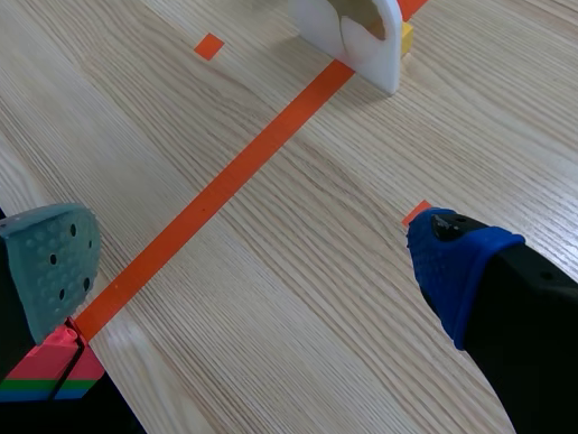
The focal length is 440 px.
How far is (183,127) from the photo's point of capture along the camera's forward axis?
0.33 metres

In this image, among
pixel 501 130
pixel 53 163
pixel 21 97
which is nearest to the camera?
pixel 501 130

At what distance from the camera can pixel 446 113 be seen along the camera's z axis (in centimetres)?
27.9

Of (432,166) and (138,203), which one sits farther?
(138,203)

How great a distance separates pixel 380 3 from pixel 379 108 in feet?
0.25

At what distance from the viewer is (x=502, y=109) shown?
27.0 centimetres

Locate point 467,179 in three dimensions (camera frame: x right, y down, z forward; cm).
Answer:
(10.8, -2.2, 26.2)

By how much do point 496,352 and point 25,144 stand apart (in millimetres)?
398

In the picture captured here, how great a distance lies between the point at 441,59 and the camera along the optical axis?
0.957 ft

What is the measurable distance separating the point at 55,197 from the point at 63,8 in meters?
0.20

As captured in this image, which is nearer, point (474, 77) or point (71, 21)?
point (474, 77)

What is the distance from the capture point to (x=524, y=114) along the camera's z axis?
265 millimetres

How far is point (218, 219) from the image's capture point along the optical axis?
0.982ft

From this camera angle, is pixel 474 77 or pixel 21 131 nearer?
pixel 474 77

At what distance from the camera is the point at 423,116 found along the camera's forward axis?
0.28 meters

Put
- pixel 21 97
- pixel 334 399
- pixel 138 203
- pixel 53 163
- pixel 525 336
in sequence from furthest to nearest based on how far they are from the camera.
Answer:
pixel 21 97, pixel 53 163, pixel 138 203, pixel 334 399, pixel 525 336

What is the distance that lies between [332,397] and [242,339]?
0.06 metres

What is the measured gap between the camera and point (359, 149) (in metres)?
0.29

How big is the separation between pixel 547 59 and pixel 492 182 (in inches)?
3.58

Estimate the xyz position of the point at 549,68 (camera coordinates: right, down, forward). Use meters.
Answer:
(0.164, -0.093, 0.270)

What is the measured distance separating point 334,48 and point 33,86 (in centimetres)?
27.5

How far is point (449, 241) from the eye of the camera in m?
0.10

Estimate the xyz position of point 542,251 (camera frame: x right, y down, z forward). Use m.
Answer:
(0.140, 0.019, 0.239)
